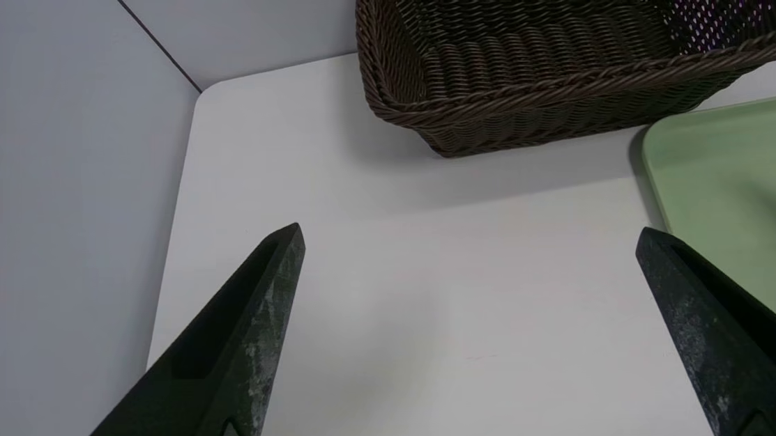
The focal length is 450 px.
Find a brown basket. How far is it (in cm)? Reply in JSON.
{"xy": [496, 74], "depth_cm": 42.5}
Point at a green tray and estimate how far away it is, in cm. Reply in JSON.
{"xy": [765, 166], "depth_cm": 34.9}
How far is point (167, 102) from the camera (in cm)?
46.0
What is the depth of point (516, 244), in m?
0.359
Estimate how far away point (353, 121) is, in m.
0.446
